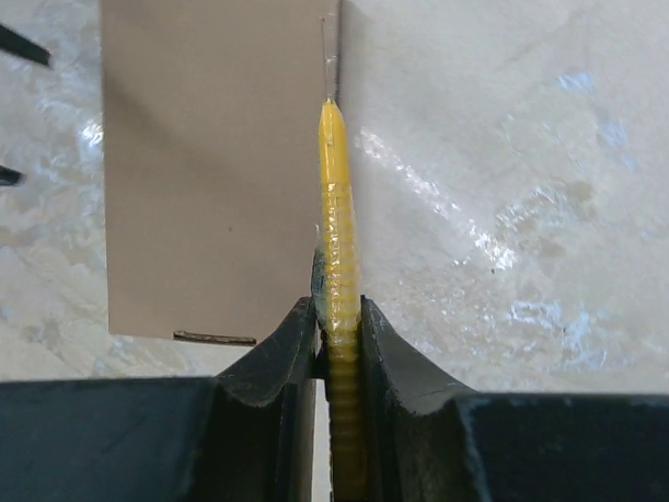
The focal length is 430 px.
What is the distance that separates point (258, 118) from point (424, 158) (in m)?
0.099

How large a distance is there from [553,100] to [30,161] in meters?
0.330

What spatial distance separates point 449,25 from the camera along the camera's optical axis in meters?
0.246

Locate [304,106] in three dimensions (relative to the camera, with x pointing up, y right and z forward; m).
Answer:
(0.076, -0.016, 0.228)

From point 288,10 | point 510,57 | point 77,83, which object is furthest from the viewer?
point 77,83

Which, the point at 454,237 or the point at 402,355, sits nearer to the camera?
the point at 402,355

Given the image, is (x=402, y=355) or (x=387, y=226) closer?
(x=402, y=355)

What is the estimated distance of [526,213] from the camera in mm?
255

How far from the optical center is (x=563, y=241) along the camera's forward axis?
0.255 metres

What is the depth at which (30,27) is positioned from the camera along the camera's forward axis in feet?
0.892

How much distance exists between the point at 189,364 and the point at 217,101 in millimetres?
171

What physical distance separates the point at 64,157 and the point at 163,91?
98 millimetres

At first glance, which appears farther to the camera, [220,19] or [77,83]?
[77,83]

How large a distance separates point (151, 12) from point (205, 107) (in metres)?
0.057

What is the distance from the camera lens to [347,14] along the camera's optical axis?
0.823ft

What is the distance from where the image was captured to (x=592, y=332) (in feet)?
0.853

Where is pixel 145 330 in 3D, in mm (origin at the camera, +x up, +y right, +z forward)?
(-47, -112, 256)

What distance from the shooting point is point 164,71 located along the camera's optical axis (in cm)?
23.4

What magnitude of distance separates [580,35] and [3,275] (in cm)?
39.6

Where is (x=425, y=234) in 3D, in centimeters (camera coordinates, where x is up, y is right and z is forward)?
(1.0, 5.6, 26.3)

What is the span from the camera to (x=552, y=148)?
0.815 feet

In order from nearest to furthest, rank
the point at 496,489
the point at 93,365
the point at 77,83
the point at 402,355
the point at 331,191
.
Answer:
the point at 496,489
the point at 402,355
the point at 331,191
the point at 77,83
the point at 93,365

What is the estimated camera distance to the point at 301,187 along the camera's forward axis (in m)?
0.234
